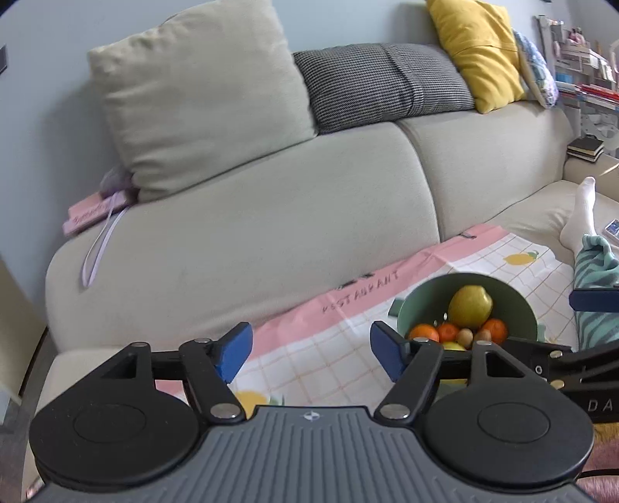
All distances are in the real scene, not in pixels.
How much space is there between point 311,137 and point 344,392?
0.512 metres

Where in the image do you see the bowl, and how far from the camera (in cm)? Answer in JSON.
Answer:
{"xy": [426, 306], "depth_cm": 40.7}

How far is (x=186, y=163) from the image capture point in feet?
1.670

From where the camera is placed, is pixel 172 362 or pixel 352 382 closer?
pixel 172 362

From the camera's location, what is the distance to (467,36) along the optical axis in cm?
56.9

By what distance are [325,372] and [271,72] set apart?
0.575 meters

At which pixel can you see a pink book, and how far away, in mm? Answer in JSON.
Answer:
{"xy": [97, 211], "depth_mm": 511}

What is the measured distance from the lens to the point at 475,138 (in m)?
0.640

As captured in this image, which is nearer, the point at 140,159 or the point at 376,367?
the point at 376,367

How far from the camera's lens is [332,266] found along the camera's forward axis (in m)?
0.583

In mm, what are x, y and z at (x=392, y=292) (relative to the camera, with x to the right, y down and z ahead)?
(149, 61, 513)

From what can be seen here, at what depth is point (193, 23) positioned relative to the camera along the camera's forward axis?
0.409 metres

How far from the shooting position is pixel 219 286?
0.535 m

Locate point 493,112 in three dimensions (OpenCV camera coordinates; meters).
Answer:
(0.556, -0.448, 0.668)

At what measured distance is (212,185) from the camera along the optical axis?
53.4 centimetres

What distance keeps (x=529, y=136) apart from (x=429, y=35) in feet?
1.522

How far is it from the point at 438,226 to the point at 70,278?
85.8 cm

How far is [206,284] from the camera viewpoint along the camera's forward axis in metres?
0.529

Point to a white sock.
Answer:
[580, 209]

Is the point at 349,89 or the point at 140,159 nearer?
the point at 140,159
